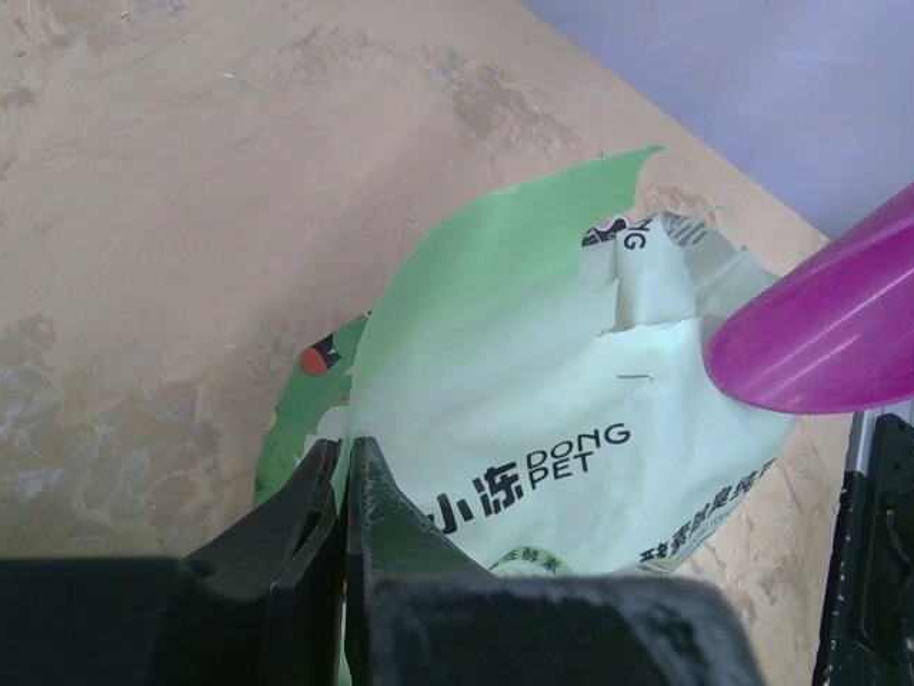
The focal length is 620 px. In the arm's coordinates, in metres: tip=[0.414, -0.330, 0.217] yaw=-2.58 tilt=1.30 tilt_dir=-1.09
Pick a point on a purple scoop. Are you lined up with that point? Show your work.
Purple scoop: at (854, 339)
Spot straight below the gripper: (255, 559)
Gap right in the picture: about 0.127 m
Gap up in the picture: about 0.031 m
Picture right, in the arm's axes = (cos(yaw), sin(yaw)) = (cos(-2.58), sin(-2.58)) = (-0.846, -0.533)
Picture up, in the arm's axes = (-sin(yaw), cos(yaw)) = (0.533, -0.846)
Move = gap right * picture right + gap up * picture up = 0.127 * (-0.846, -0.533) + 0.031 * (0.533, -0.846) = (-0.091, -0.094) m
New position = tip + move = (0.414, -0.330) + (-0.091, -0.094) = (0.323, -0.424) m
Distance to move = sqrt((-0.091)^2 + (-0.094)^2) = 0.131 m
Lined up (within 0.02 m)? 0.131 >= 0.02, so no
